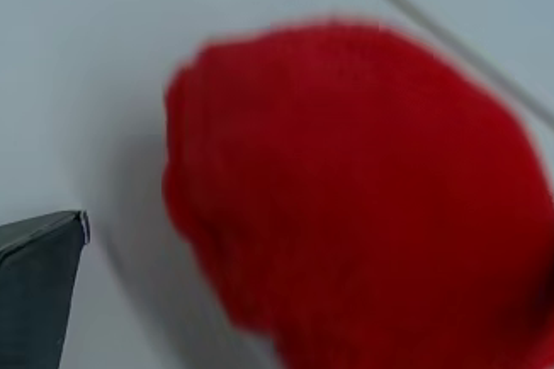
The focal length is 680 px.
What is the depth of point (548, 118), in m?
0.170
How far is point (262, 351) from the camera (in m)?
0.116
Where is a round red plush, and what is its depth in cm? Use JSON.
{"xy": [373, 218], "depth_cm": 8.6}
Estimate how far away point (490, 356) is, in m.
0.089
